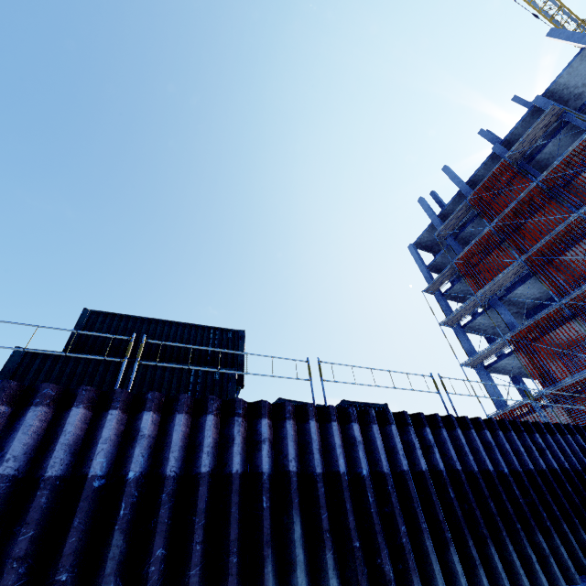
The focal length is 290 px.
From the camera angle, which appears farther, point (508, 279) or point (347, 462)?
point (508, 279)

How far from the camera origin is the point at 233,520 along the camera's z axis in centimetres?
431

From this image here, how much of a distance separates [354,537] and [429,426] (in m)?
3.34

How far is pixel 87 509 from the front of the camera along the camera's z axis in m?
3.81

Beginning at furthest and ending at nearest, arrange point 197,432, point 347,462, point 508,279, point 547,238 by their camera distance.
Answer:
1. point 508,279
2. point 547,238
3. point 347,462
4. point 197,432

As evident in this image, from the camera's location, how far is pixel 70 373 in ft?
26.6

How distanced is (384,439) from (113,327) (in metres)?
9.89

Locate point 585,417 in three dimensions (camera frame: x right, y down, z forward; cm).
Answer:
(1589, 674, 1591)

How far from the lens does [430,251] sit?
35.3m

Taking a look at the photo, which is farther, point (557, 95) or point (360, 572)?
point (557, 95)

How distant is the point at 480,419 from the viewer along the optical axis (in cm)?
770

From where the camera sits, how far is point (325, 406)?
245 inches

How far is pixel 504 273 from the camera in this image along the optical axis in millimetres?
21656

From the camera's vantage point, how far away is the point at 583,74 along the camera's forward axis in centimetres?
2289

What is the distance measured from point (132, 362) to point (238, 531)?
20.7 feet

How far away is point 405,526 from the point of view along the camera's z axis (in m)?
5.30

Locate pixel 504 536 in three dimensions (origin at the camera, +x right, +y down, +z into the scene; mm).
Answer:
(4192, 4829, 5820)

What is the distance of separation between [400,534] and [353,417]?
2.00 meters

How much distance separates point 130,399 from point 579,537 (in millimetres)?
10009

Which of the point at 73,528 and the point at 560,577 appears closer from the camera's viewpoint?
the point at 73,528

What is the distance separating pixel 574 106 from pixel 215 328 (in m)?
34.1

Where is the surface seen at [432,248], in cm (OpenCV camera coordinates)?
(1669, -531, 3503)

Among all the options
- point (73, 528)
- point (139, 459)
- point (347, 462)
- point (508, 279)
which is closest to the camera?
point (73, 528)
